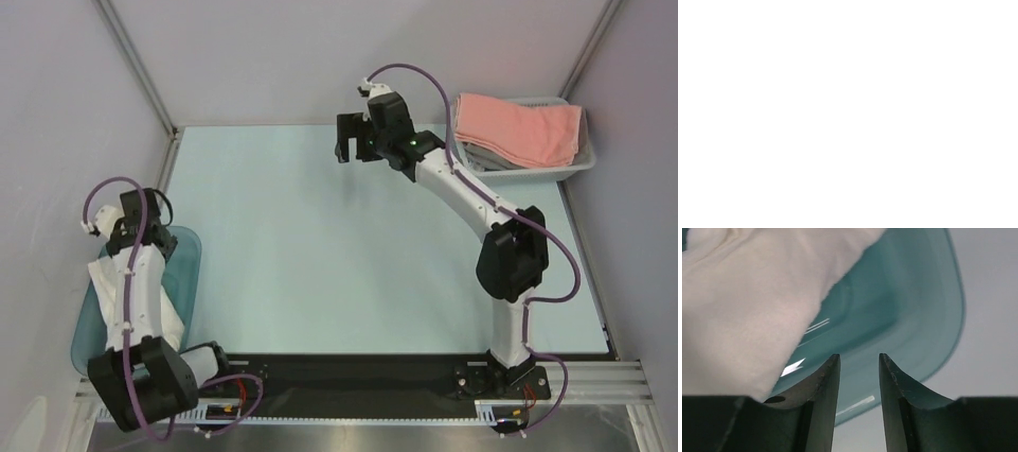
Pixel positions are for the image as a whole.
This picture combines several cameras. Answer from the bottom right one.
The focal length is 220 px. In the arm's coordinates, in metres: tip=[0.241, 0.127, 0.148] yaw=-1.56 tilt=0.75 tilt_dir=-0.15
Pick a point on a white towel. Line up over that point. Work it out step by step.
White towel: pixel (749, 293)
Going straight down, the gripper lands at: (844, 333)
Offset right in the picture ≈ -0.101 m
Offset up in the picture ≈ 0.050 m
Picture right, in the arm's axes = (cos(yaw), sin(yaw)) = (cos(-1.56), sin(-1.56)) = (0.011, -1.000)
Picture up, in the arm's axes = (-sin(yaw), cos(yaw)) = (1.000, 0.011)
Move = offset right × picture right + offset up × picture up = -0.101 × (0.011, -1.000) + 0.050 × (1.000, 0.011) = (0.049, 0.102) m
New position = tip + move = (0.241, 0.127) + (0.049, 0.102) = (0.290, 0.229) m
Distance to move = √(0.049² + 0.102²) = 0.113 m
Lined up before the move (within 0.02 m)? 0.113 ≥ 0.02, so no
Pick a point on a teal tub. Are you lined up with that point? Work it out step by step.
Teal tub: pixel (915, 309)
Going straight down, the gripper lands at: (844, 333)
Offset right in the picture ≈ 0.090 m
Offset up in the picture ≈ 0.029 m
Picture right, in the arm's axes = (cos(yaw), sin(yaw)) = (cos(-1.56), sin(-1.56)) = (0.011, -1.000)
Picture up, in the arm's axes = (-sin(yaw), cos(yaw)) = (1.000, 0.011)
Move = offset right × picture right + offset up × picture up = 0.090 × (0.011, -1.000) + 0.029 × (1.000, 0.011) = (0.030, -0.090) m
New position = tip + move = (0.241, 0.127) + (0.030, -0.090) = (0.271, 0.037) m
Distance to move = √(0.030² + (-0.090)²) = 0.095 m
Lined up (within 0.02 m)? 0.095 ≥ 0.02, so no
